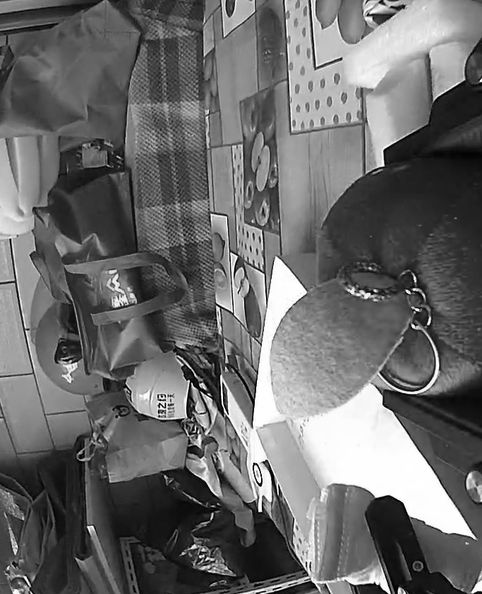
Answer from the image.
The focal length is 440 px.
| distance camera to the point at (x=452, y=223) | 8.1 centimeters |
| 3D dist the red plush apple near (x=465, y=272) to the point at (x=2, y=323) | 125.2 centimeters |
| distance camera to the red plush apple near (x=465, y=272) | 7.9 centimeters |
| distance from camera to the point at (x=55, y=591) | 73.6 centimeters |
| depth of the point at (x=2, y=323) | 109.9 centimeters |
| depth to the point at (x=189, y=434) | 108.5 centimeters |
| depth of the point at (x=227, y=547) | 105.9 centimeters |
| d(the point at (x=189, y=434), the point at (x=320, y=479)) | 69.6 centimeters |
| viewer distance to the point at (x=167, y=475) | 108.7 centimeters |
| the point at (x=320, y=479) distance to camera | 44.3 centimeters |
